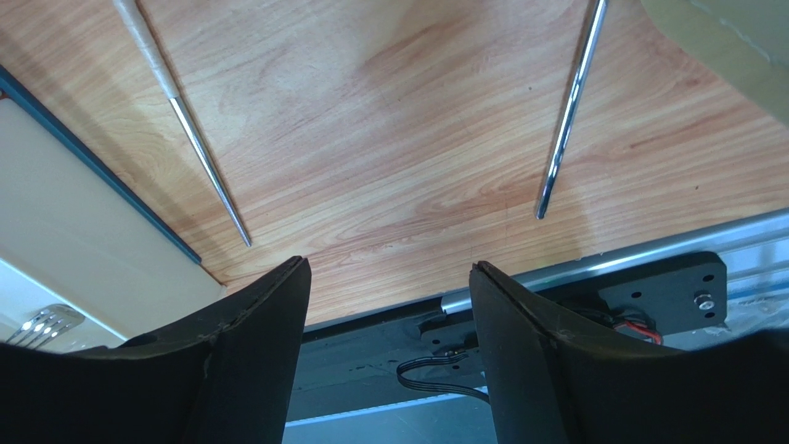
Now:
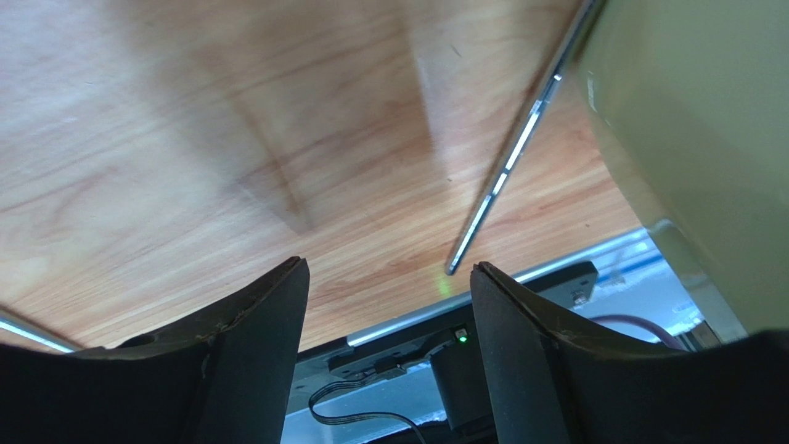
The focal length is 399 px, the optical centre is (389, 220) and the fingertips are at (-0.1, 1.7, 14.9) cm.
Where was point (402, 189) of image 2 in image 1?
[489, 92]
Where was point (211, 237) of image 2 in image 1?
[343, 118]
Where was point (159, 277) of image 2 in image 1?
[305, 156]
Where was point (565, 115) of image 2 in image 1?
[633, 22]
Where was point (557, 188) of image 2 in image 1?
[645, 119]
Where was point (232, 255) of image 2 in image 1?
[355, 143]
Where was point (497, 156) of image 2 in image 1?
[572, 65]
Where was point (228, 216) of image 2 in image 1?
[357, 98]
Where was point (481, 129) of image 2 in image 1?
[553, 31]
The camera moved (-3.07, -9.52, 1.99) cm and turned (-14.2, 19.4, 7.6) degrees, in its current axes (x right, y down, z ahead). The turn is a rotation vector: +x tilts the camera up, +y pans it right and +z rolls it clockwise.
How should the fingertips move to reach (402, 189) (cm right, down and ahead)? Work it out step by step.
Match in image 1: (489, 92)
Lens distortion: small
Without the rotation = (489, 92) rotated by (14.2, -19.4, -7.6) degrees = (329, -30)
Disparity in y = -30 - 189 = -219 px
Pixels from centre = -30 - 220 = -250 px
Depth = (focal length · move down - pixels from centre · move ahead) / disparity = (399 · (-9.52) - (-250) · 1.99) / (-219) = (-3798.48 - (-497.5)) / (-219) = -3300.98 / (-219) = 15.1 cm
Right of the camera = (x - centre x) · depth / focal length = (402 - 389) · 15.1 / 399 = 0.5 cm
Down from the camera = (y - centre y) · depth / focal length = (189 - 220) · 15.1 / 399 = -1.2 cm
Offset = (right, down, depth) - fingertips = (0.5, -1.2, 15.1) - (-0.1, 1.7, 14.9) = (0.6, -2.9, 0.2) cm
Would closing now pinch that exact spot? no
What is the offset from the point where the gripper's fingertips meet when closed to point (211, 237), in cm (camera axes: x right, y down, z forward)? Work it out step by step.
Match in image 1: (343, 118)
Lens distortion: small
Without the rotation = (343, 118) rotated by (14.2, -19.4, -7.6) degrees = (156, 1)
Disparity in y = 1 - 237 = -236 px
Pixels from centre = 1 - 220 = -219 px
Depth = (focal length · move down - pixels from centre · move ahead) / disparity = (399 · (-9.52) - (-219) · 1.99) / (-236) = (-3798.48 - (-435.81)) / (-236) = -3362.67 / (-236) = 14.2 cm
Right of the camera = (x - centre x) · depth / focal length = (211 - 389) · 14.2 / 399 = -6.3 cm
Down from the camera = (y - centre y) · depth / focal length = (237 - 220) · 14.2 / 399 = 0.6 cm
Offset = (right, down, depth) - fingertips = (-6.3, 0.6, 14.2) - (-0.1, 1.7, 14.9) = (-6.2, -1.1, -0.7) cm
Would closing now pinch that exact spot? no
